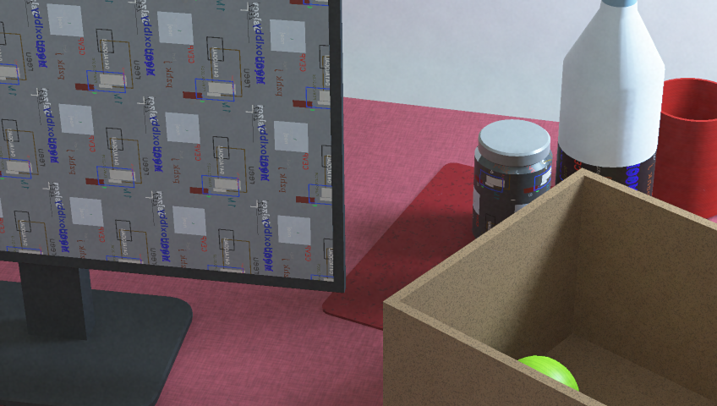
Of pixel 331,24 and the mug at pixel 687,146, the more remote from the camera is the mug at pixel 687,146.
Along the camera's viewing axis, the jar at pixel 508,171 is 157 cm out.
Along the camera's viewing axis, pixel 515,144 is 158 cm out.
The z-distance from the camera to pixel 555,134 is 183 cm.
